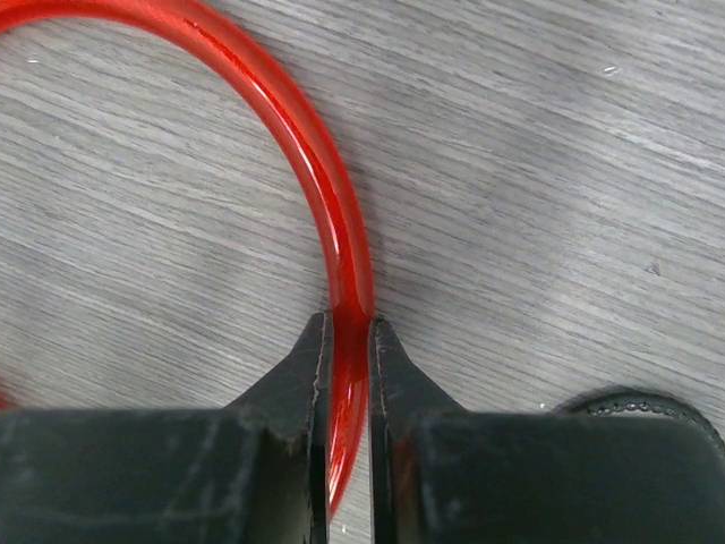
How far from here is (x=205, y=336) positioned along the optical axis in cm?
16.3

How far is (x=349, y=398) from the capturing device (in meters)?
0.149

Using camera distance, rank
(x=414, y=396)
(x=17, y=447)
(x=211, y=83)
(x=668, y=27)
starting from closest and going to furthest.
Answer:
(x=17, y=447), (x=414, y=396), (x=668, y=27), (x=211, y=83)

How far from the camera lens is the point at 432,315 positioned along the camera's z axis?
5.83 inches

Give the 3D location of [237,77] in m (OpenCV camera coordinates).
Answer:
(-0.033, -0.052, 0.130)

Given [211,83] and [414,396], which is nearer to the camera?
[414,396]

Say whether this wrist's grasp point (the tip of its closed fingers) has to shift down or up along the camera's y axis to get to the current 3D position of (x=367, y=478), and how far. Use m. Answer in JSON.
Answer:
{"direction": "down", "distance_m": 0.055}

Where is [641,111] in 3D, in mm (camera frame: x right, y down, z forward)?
(71, -41, 123)

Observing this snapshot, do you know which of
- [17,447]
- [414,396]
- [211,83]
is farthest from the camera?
[211,83]

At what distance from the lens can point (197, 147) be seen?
144 mm

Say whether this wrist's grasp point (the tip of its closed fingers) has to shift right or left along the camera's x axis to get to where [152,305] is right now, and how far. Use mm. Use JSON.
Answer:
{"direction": "left", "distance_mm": 67}

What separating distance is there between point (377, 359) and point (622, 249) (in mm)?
77

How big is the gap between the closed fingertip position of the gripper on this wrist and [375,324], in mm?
16

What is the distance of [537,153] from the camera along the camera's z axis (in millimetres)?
130

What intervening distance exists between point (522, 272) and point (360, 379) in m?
0.057

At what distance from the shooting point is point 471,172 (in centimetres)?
13.4

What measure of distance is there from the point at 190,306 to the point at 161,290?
1.1 cm

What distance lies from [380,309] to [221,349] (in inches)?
2.20

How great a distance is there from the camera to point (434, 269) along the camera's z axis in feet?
0.472

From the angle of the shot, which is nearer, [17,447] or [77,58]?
[17,447]

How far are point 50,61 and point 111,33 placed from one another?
2.2cm

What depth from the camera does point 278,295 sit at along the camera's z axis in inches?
6.06

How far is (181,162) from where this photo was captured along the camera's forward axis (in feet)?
0.479

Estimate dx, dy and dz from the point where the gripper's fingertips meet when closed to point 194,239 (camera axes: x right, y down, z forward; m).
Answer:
(-0.050, -0.027, 0.003)

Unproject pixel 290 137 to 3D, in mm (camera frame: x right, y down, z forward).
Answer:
(-19, -36, 132)

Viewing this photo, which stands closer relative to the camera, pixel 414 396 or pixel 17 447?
pixel 17 447

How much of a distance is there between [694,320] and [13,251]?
0.215 metres
